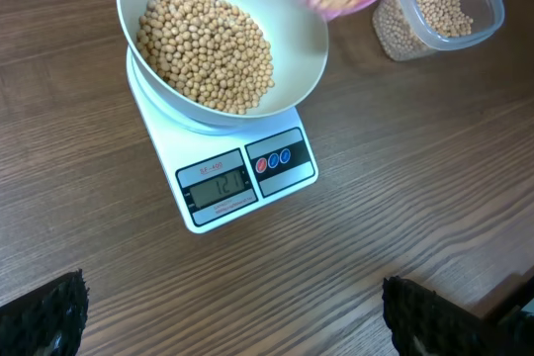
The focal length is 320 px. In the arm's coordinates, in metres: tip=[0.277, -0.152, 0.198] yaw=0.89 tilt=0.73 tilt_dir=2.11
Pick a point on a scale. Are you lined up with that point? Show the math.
Scale: at (163, 138)
Going straight down, the gripper lands at: (172, 262)
Offset right in the picture ≈ -0.016 m
Offset up in the picture ≈ 0.109 m
Picture right, in the arm's axes = (cos(yaw), sin(yaw)) = (cos(0.89), sin(0.89)) = (0.629, 0.777)
Picture up, in the arm's axes = (-sin(yaw), cos(yaw)) = (-0.777, 0.629)
Move = offset right * picture right + offset up * picture up = -0.016 * (0.629, 0.777) + 0.109 * (-0.777, 0.629) = (-0.095, 0.056) m
Goal = tip + move = (0.277, -0.152) + (-0.095, 0.056) = (0.182, -0.096) m
Length of the move = sqrt((-0.095)^2 + 0.056^2) = 0.110 m
Lined up (within 0.02 m)? 0.110 >= 0.02, so no
